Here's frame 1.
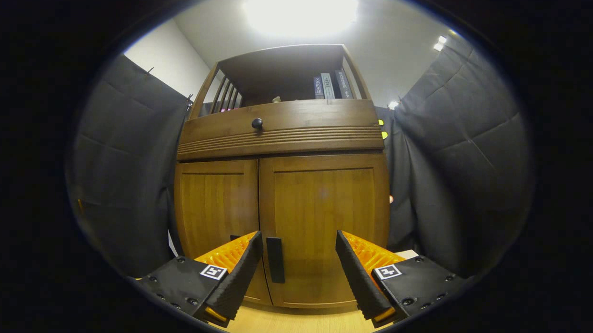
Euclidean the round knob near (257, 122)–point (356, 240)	31.3 cm
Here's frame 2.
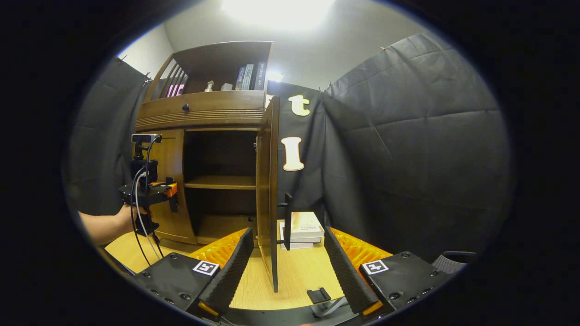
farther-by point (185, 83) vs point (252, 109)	22.1 cm
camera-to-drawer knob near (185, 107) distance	39.2 cm
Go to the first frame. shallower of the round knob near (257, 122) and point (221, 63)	The round knob near (257, 122)
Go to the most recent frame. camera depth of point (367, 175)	76.6 cm
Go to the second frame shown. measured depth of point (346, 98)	95.6 cm
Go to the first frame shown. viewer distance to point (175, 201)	32.9 cm
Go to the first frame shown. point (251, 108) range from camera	35.6 cm
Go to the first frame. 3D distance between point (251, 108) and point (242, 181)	21.1 cm
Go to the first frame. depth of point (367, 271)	6.8 cm
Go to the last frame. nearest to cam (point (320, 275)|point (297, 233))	Point (320, 275)
